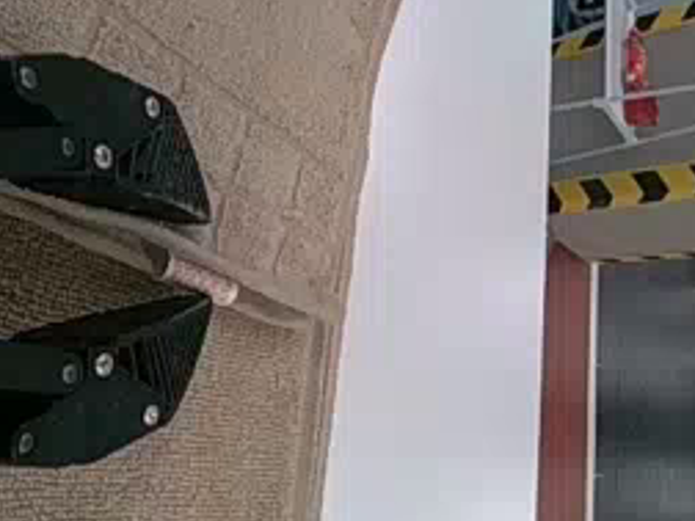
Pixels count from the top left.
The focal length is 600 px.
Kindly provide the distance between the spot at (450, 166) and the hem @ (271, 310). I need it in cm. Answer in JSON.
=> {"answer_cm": 17.5}
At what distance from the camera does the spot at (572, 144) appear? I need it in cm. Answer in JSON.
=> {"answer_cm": 212.0}
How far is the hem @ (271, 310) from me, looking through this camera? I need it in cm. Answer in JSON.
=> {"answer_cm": 24.3}
